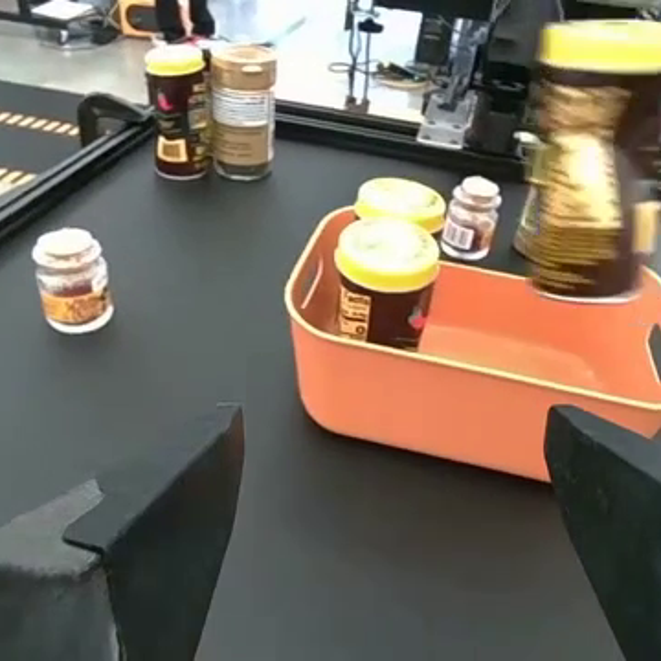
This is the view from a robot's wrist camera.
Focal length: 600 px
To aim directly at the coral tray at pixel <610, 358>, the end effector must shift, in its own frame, down.
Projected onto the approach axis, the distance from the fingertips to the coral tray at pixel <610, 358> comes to 0.248 m.
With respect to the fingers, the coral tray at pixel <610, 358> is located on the right.
